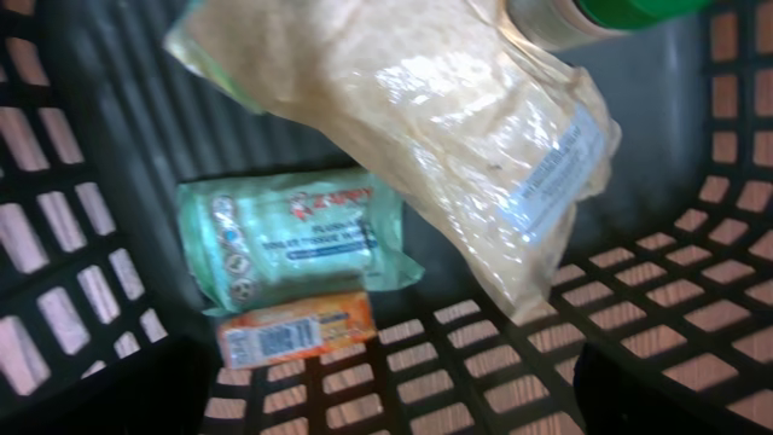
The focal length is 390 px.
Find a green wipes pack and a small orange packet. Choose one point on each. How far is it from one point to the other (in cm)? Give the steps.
Green wipes pack: pixel (294, 235), depth: about 21.3 cm
Small orange packet: pixel (298, 330), depth: about 19.3 cm
Difference in the image plane: about 4.7 cm
Depth difference = 21.3 - 19.3 = 2.0 cm
Total distance = sqrt(difference in the image plane^2 + depth difference^2) = sqrt(4.7^2 + 2.0^2) = 5.1 cm
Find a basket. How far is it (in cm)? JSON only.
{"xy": [118, 127], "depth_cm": 20.2}
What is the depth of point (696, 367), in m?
0.169
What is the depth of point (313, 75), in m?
0.182
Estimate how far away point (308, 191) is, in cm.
21.0
